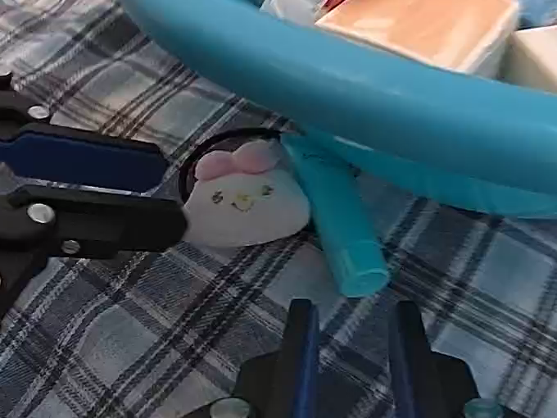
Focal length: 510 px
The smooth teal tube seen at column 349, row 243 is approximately 0.7 inches in width.
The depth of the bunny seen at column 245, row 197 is 6.7 inches.
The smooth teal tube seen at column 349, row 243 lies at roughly 6.6 inches from the camera.
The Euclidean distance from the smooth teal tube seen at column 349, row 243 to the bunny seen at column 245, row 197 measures 1.5 inches.
